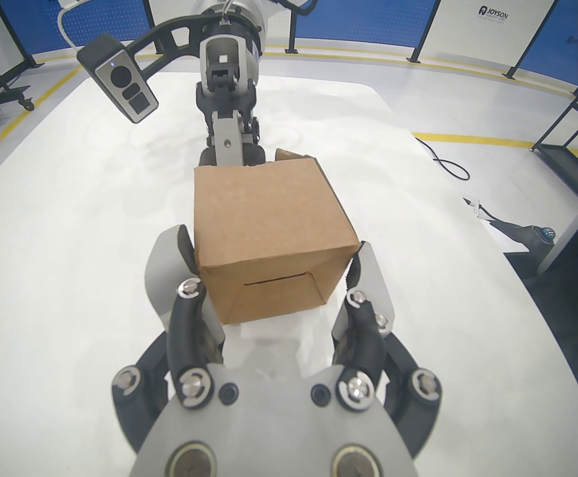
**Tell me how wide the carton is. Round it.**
8 cm

